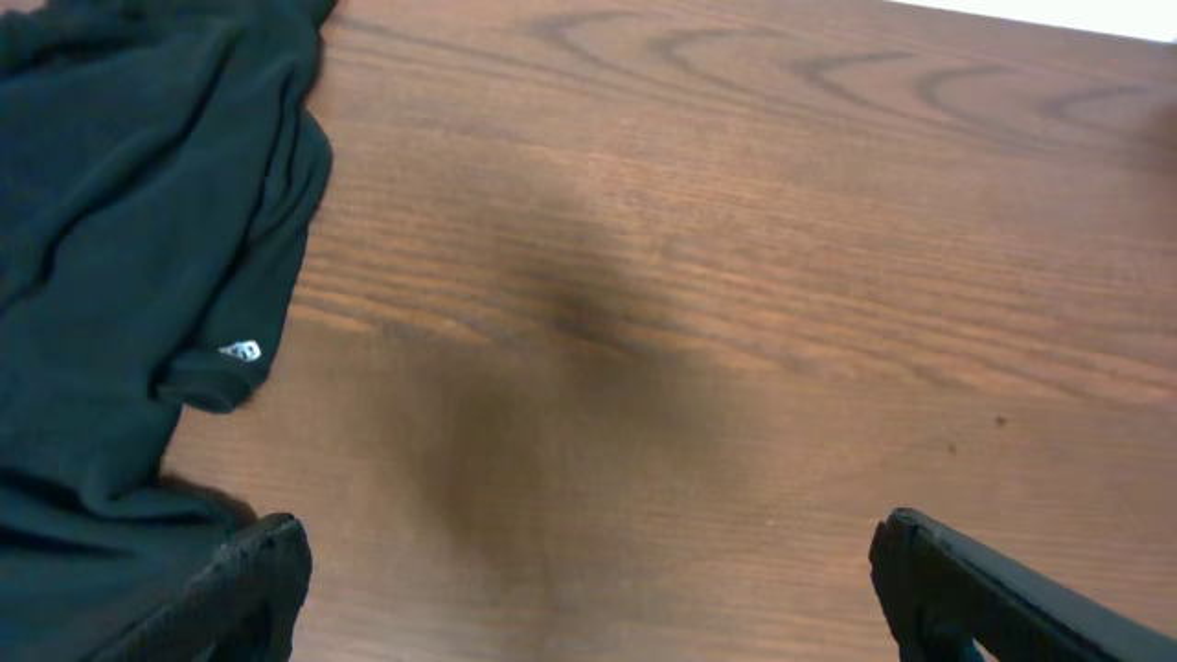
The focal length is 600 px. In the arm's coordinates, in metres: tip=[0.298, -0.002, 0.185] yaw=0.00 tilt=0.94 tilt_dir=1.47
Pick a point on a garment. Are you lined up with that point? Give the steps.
Garment: at (166, 153)
Where the gripper would land, going straight down: (529, 603)
Gap right in the image ≈ -0.210 m
Gap up in the image ≈ 0.214 m
Image right, in the arm's axes = (cos(yaw), sin(yaw)) = (cos(0.00), sin(0.00)) = (1.000, 0.000)
Image up, in the arm's axes = (-sin(yaw), cos(yaw)) = (0.000, 1.000)
Move = gap right × image right + gap up × image up = -0.210 × (1.000, 0.000) + 0.214 × (0.000, 1.000) = (-0.210, 0.214) m
Target = tip + move = (0.298, -0.002) + (-0.210, 0.214) = (0.088, 0.212) m
Distance to move = √((-0.210)² + 0.214²) = 0.300 m
Lined up (within 0.02 m)? 0.300 ≥ 0.02, so no
